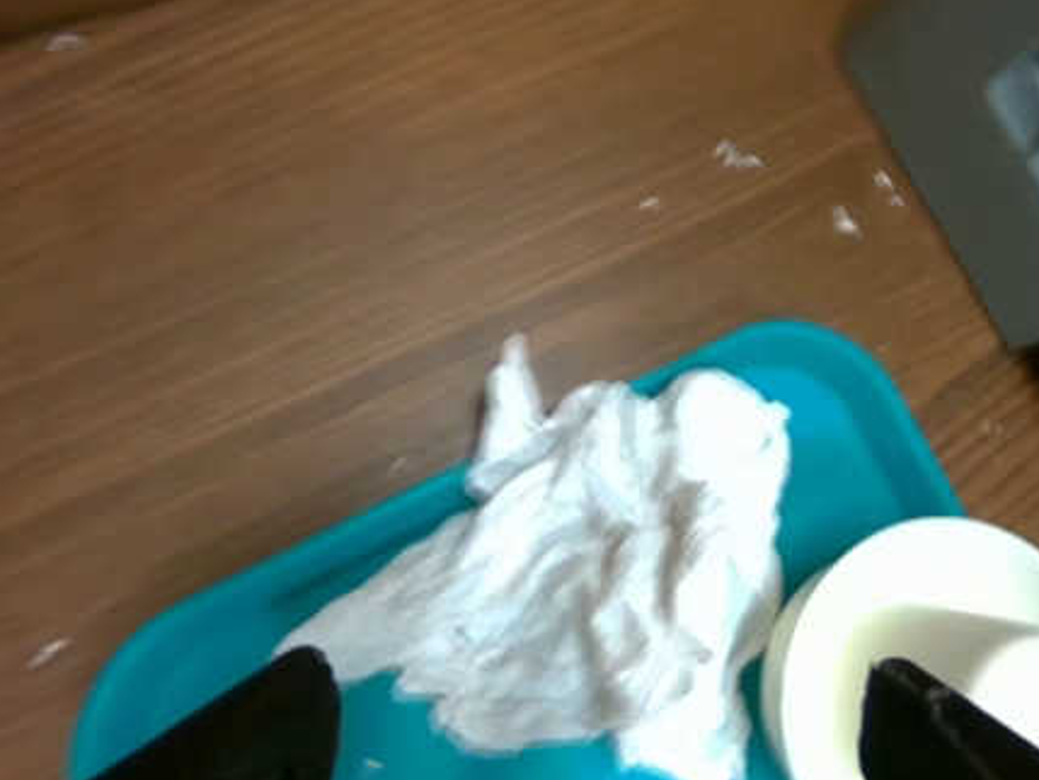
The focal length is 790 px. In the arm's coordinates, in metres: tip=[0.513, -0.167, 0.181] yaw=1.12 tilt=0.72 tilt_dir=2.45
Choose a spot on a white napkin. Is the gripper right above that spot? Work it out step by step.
White napkin: pixel (570, 616)
Spot straight below the gripper: (491, 637)
Gap right in the picture ≈ 0.026 m
Gap up in the picture ≈ 0.007 m
Picture right, in the arm's axes = (cos(yaw), sin(yaw)) = (cos(1.12), sin(1.12)) = (0.436, 0.900)
Picture up, in the arm's axes = (-sin(yaw), cos(yaw)) = (-0.900, 0.436)
Move = gap right · picture right + gap up · picture up = 0.026 · (0.436, 0.900) + 0.007 · (-0.900, 0.436) = (0.005, 0.026) m
Goal = tip + move = (0.513, -0.167) + (0.005, 0.026) = (0.518, -0.141) m
Length of the move = √(0.005² + 0.026²) = 0.026 m
Lined up (within 0.02 m)? 0.026 ≥ 0.02, so no
